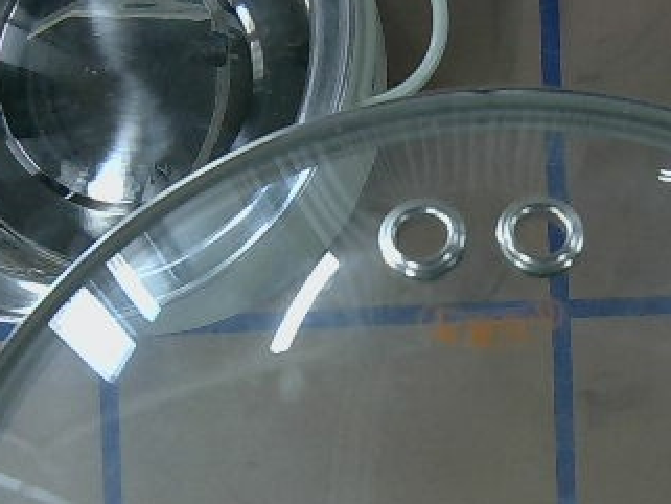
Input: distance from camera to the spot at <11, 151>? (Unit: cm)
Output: 48.9 centimeters or so.
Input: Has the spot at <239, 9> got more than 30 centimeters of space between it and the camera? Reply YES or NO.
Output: YES
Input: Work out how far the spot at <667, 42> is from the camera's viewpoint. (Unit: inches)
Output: Looks like 19.6 inches.
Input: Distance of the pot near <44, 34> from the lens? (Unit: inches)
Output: The pot near <44, 34> sits about 19.5 inches away.
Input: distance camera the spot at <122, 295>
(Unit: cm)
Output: Estimated at 21.5 centimeters.
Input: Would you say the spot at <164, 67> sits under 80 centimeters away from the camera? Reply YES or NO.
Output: YES
